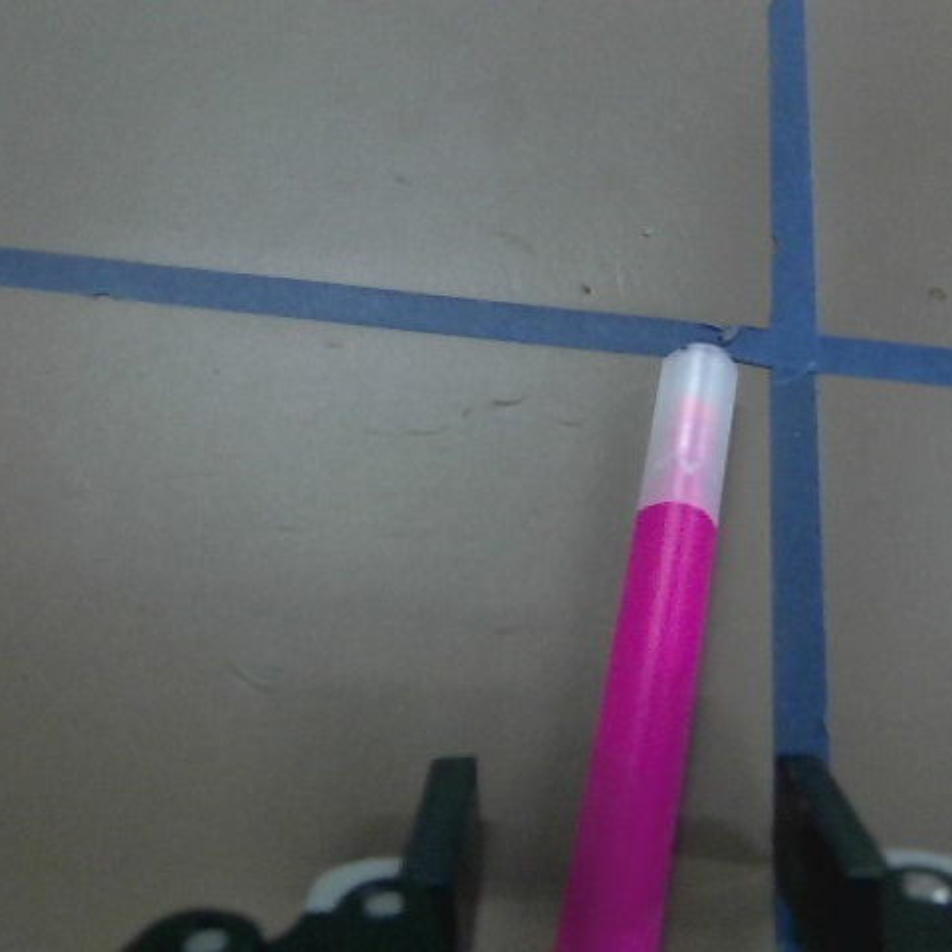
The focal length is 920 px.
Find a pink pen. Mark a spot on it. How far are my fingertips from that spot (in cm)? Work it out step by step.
Where the fingertips would meet: pixel (625, 808), depth ≈ 16.0 cm
Pink pen: pixel (621, 863), depth ≈ 14.6 cm
Forward = object depth − fingertip depth = 14.6 − 16.0 = -1.4 cm
Right of the fingertips ≈ -0.2 cm
Down from the fingertips ≈ 0.4 cm
Straight-line distance = √(forward² + right² + down²) = √((-1.4)² + (-0.2)² + 0.4²) = 1.5 cm
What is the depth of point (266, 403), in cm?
19.1
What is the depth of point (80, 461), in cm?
18.4
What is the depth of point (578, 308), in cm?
20.5
